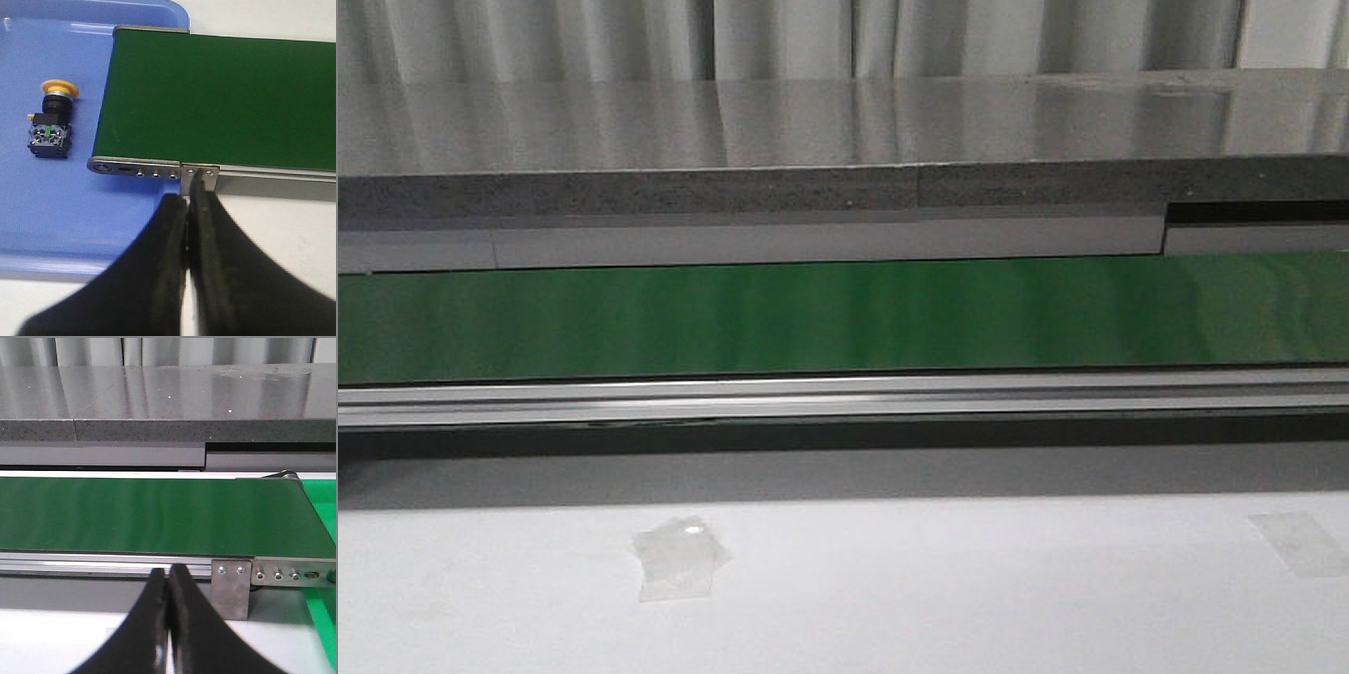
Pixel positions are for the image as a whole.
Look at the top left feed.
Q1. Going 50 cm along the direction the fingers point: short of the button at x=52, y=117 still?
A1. no

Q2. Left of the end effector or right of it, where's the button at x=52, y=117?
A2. left

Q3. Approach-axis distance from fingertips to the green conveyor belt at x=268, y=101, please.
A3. 25.9 cm

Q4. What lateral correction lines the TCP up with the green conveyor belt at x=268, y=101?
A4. right: 7.9 cm

